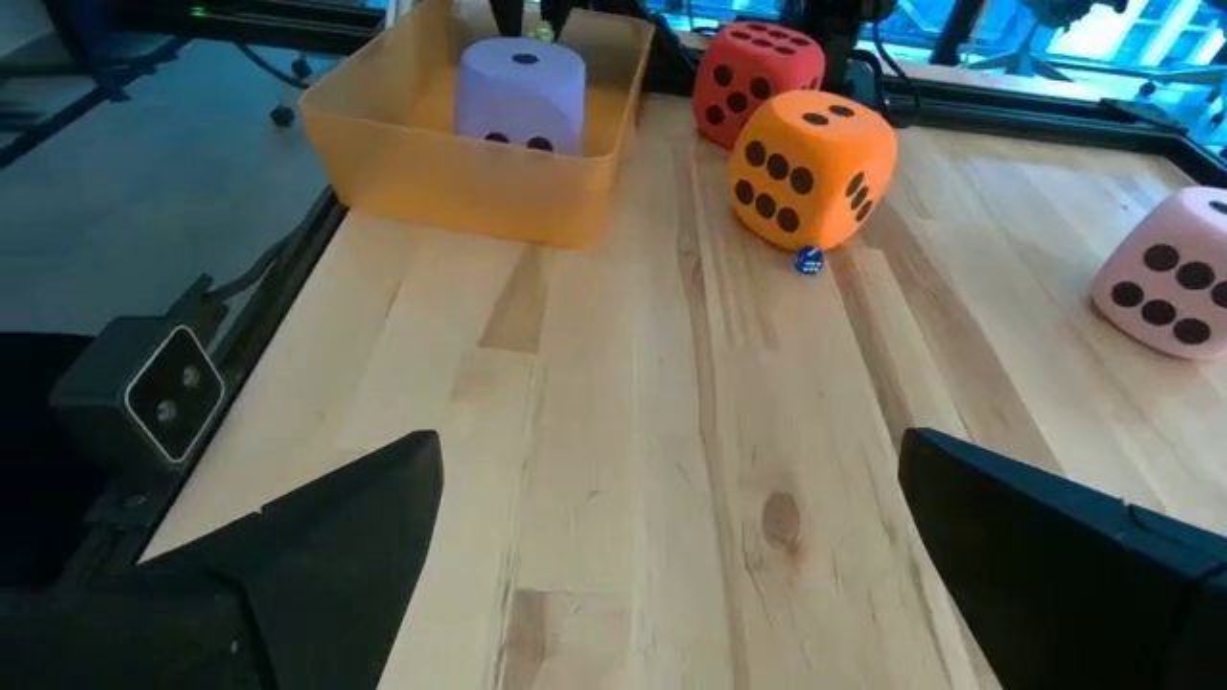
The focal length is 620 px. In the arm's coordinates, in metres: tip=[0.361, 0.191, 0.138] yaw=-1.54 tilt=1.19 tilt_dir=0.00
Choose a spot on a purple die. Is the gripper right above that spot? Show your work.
Purple die: at (518, 94)
Going straight down, the gripper lands: below the picture
Offset right in the picture ≈ -0.072 m
Offset up in the picture ≈ 0.301 m
Picture right, in the arm's axes = (cos(yaw), sin(yaw)) = (cos(-1.54), sin(-1.54)) = (0.031, -1.000)
Picture up, in the arm's axes = (-sin(yaw), cos(yaw)) = (1.000, 0.031)
Move = offset right × picture right + offset up × picture up = -0.072 × (0.031, -1.000) + 0.301 × (1.000, 0.031) = (0.299, 0.081) m
Target = tip + move = (0.361, 0.191) + (0.299, 0.081) = (0.660, 0.272) m
Distance to move = √(0.299² + 0.081²) = 0.310 m
Lined up (within 0.02 m)? 0.310 ≥ 0.02, so no
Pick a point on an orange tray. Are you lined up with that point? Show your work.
Orange tray: at (470, 177)
Going straight down, the gripper lands: below the picture
Offset right in the picture ≈ -0.097 m
Offset up in the picture ≈ 0.263 m
Picture right, in the arm's axes = (cos(yaw), sin(yaw)) = (cos(-1.54), sin(-1.54)) = (0.031, -1.000)
Picture up, in the arm's axes = (-sin(yaw), cos(yaw)) = (1.000, 0.031)
Move = offset right × picture right + offset up × picture up = -0.097 × (0.031, -1.000) + 0.263 × (1.000, 0.031) = (0.260, 0.105) m
Target = tip + move = (0.361, 0.191) + (0.260, 0.105) = (0.621, 0.296) m
Distance to move = √(0.260² + 0.105²) = 0.280 m
Lined up (within 0.02 m)? 0.280 ≥ 0.02, so no
